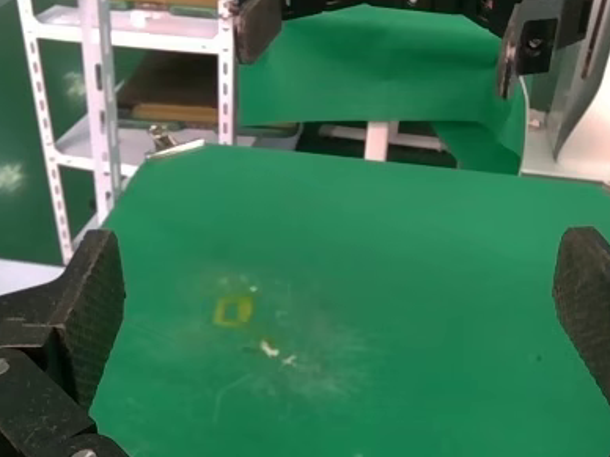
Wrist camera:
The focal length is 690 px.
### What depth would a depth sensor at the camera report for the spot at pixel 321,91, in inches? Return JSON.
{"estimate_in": 53.1}

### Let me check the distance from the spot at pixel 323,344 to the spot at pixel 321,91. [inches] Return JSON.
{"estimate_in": 34.2}

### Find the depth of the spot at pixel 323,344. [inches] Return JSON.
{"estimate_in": 22.0}

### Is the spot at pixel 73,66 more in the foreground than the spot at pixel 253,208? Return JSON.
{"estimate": false}

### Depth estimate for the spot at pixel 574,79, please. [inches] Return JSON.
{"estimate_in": 73.2}

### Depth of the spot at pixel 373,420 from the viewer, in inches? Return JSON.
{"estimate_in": 19.8}

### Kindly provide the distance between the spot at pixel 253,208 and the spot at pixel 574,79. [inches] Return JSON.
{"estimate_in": 56.9}

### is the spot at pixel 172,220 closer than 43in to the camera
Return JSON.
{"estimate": true}

